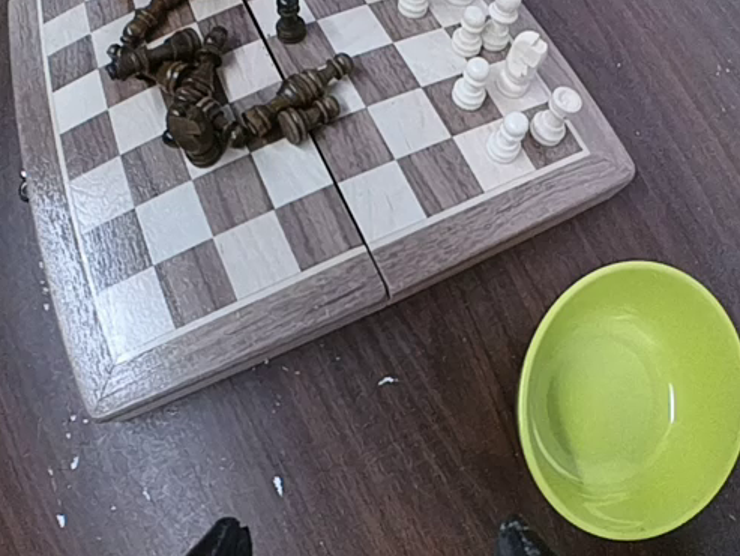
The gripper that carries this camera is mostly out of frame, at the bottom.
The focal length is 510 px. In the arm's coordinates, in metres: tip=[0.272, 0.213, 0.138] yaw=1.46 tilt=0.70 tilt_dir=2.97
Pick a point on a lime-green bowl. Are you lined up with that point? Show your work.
Lime-green bowl: at (634, 385)
Spot straight below the gripper: (357, 474)
Error right in the picture ~ 0.131 m
Error up in the picture ~ 0.033 m
Picture right, in the arm's axes = (cos(yaw), sin(yaw)) = (cos(1.46), sin(1.46)) = (0.111, 0.994)
Picture up, in the arm's axes = (-sin(yaw), cos(yaw)) = (-0.994, 0.111)
Move = error right * picture right + error up * picture up = 0.131 * (0.111, 0.994) + 0.033 * (-0.994, 0.111) = (-0.018, 0.134) m
Goal = tip + move = (0.272, 0.213) + (-0.018, 0.134) = (0.254, 0.347) m
Distance to move = sqrt((-0.018)**2 + 0.134**2) = 0.135 m
Lined up (within 0.02 m)? 0.135 >= 0.02, so no
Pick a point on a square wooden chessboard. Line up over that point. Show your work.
Square wooden chessboard: at (186, 272)
Spot straight below the gripper: (357, 474)
Error right in the picture ~ -0.073 m
Error up in the picture ~ 0.085 m
Picture right, in the arm's axes = (cos(yaw), sin(yaw)) = (cos(1.46), sin(1.46)) = (0.111, 0.994)
Picture up, in the arm's axes = (-sin(yaw), cos(yaw)) = (-0.994, 0.111)
Move = error right * picture right + error up * picture up = -0.073 * (0.111, 0.994) + 0.085 * (-0.994, 0.111) = (-0.093, -0.063) m
Goal = tip + move = (0.272, 0.213) + (-0.093, -0.063) = (0.179, 0.150) m
Distance to move = sqrt((-0.093)**2 + (-0.063)**2) = 0.112 m
Lined up already (within 0.02 m)? 0.112 >= 0.02, so no
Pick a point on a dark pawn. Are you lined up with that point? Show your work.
Dark pawn: at (290, 26)
Spot straight below the gripper: (357, 474)
Error right in the picture ~ -0.032 m
Error up in the picture ~ 0.209 m
Picture right, in the arm's axes = (cos(yaw), sin(yaw)) = (cos(1.46), sin(1.46)) = (0.111, 0.994)
Picture up, in the arm's axes = (-sin(yaw), cos(yaw)) = (-0.994, 0.111)
Move = error right * picture right + error up * picture up = -0.032 * (0.111, 0.994) + 0.209 * (-0.994, 0.111) = (-0.211, -0.009) m
Goal = tip + move = (0.272, 0.213) + (-0.211, -0.009) = (0.061, 0.204) m
Distance to move = sqrt((-0.211)**2 + (-0.009)**2) = 0.211 m
Lined up (within 0.02 m)? 0.211 >= 0.02, so no
